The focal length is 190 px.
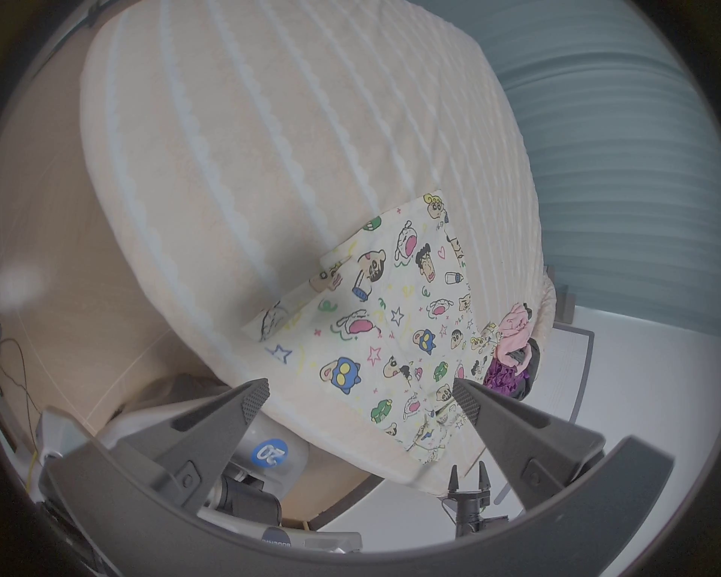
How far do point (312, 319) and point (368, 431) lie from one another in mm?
234

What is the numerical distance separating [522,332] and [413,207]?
60.4cm

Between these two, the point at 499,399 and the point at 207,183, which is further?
the point at 207,183

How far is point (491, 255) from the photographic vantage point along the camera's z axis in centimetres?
44.9

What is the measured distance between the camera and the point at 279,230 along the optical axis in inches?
7.10

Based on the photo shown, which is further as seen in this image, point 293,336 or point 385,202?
point 385,202

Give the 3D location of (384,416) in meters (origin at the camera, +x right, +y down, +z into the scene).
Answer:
(0.040, 0.208, 0.280)

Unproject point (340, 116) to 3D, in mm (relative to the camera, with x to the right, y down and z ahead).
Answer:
(-24, -216, 194)

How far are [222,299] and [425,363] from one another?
0.33 m

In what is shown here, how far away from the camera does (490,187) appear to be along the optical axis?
42.4 cm

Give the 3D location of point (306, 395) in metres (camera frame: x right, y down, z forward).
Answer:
(-0.065, 0.131, 0.215)

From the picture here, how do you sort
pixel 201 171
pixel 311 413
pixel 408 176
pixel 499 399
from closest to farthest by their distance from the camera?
pixel 499 399, pixel 201 171, pixel 311 413, pixel 408 176

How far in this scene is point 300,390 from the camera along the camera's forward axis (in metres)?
0.21

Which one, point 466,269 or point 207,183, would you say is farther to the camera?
point 466,269

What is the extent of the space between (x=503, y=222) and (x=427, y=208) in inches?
15.31

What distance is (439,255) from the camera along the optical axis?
0.32 metres

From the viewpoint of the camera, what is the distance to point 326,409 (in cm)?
23.3

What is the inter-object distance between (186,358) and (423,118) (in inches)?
32.13

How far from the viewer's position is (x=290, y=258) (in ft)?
0.62

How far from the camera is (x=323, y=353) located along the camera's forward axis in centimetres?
20.6

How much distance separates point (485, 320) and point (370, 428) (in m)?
0.40

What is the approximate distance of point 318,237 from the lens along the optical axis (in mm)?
204

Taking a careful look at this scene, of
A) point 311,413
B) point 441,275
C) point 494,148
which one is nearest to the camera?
point 311,413
